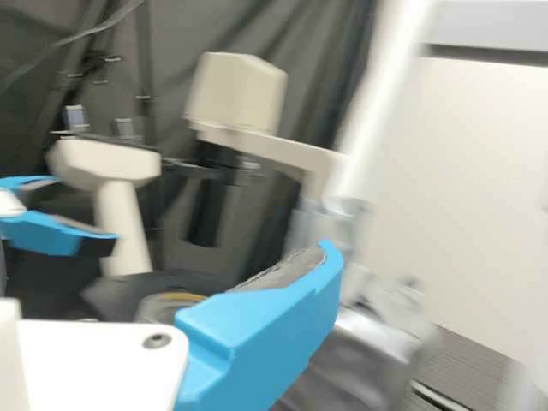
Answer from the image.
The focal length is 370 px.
Less than 80 cm between the lens and the spot at pixel (213, 152)? (yes/no)
Answer:
Yes.
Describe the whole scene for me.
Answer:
Blue gripper fingers with grey pads reach in from the left and bottom of a blurry, tilted view. Behind them is white and cream equipment in front of a dark, creased curtain. A plain pale wall fills much of the right side.
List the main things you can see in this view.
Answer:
Blue gripper fingers, white equipment, dark curtain, pale wall
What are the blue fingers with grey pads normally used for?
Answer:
Gripping and holding objects
Say which is nearer to the lens: the spot at pixel (522, 300) or the spot at pixel (100, 359). Use a full sentence.
Answer:
Comparing the spot at pixel (522, 300) and the spot at pixel (100, 359), the smaller distance from the camera belongs to the spot at pixel (100, 359).
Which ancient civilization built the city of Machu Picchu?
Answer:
The Inca
dist the spot at pixel (100, 359) to the point at (169, 303)? Use a full sentence.
Answer:
The estimated distance from the point at (169, 303) to the spot at pixel (100, 359) is 37.0 cm.
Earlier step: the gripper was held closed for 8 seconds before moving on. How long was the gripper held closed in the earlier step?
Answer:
The gripper was held closed for 8 seconds.
Of the spot at pixel (301, 127) and the point at (169, 303), which has the smaller depth? Use a full sentence.
Answer:
Checking the spot at pixel (301, 127) against the point at (169, 303), the one with less depth is the point at (169, 303).
